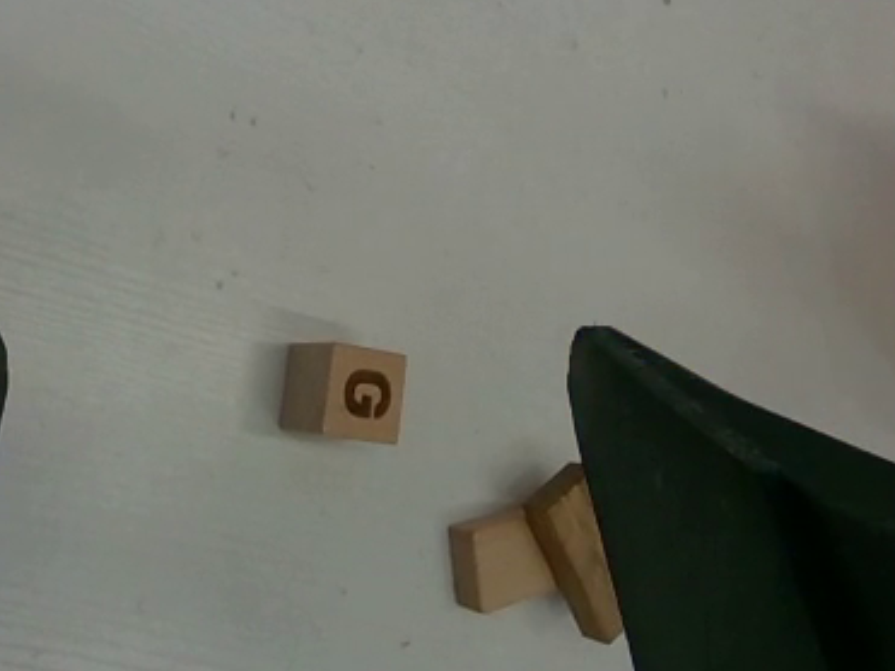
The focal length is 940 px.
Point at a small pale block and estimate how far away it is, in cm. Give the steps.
Location: (343, 392)
Opposite edges: (286, 385), (401, 397)
Size in the image = √((401 − 286)² + (397 − 385)²) = 116 px
Actual size ≈ 3.9 cm
Depth = focal length × actual size / size in the image = 940 × 3.9 / 116 = 31.6 cm
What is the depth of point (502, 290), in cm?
37.8
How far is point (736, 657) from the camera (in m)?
0.089
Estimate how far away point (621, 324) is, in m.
0.410
